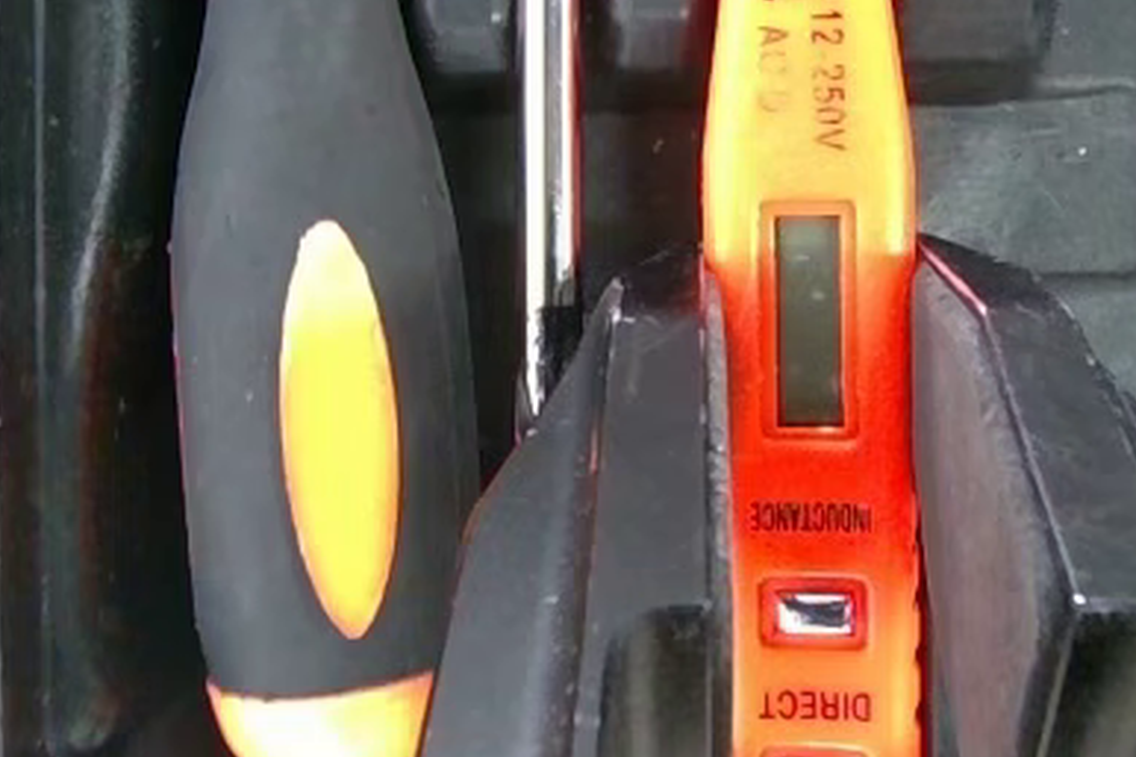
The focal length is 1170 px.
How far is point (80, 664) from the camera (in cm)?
8.8
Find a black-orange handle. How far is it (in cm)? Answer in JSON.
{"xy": [316, 363], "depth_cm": 8.7}
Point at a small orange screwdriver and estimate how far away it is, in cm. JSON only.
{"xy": [804, 36], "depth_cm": 9.2}
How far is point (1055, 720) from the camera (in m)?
0.062
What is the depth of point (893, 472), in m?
0.091
